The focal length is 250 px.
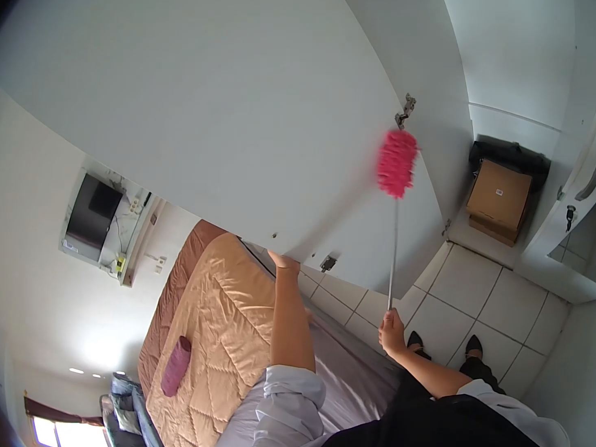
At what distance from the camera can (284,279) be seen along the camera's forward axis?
486 millimetres

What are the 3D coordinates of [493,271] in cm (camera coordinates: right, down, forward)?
(94.7, 25.0, 93.7)

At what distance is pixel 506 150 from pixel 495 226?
328 millimetres

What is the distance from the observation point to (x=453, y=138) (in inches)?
28.16

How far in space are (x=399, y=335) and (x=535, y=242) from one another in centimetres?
50.6

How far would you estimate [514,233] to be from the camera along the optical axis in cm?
74.5

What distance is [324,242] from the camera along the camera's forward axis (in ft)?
1.79

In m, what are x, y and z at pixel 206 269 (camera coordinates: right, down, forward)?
(-0.493, 0.242, 1.264)

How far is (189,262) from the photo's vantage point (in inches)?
57.83

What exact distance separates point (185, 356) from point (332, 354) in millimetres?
836

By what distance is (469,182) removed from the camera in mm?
977

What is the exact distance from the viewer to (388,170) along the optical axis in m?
0.48

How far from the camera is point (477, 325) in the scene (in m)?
0.90

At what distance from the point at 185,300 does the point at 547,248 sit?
1.67 meters

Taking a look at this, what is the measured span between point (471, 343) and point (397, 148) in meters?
1.05

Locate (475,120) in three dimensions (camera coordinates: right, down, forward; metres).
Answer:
(0.724, -0.433, 0.782)

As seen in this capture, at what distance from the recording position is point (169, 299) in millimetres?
1533

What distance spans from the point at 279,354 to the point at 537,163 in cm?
107.9
